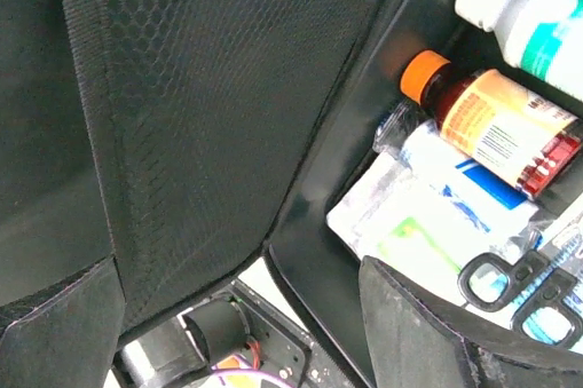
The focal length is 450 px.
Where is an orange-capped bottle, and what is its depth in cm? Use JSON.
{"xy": [517, 133], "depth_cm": 22.2}
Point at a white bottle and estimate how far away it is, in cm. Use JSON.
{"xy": [552, 22], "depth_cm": 20.0}
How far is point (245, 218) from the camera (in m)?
0.256
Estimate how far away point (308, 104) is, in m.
0.233
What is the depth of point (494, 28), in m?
0.233
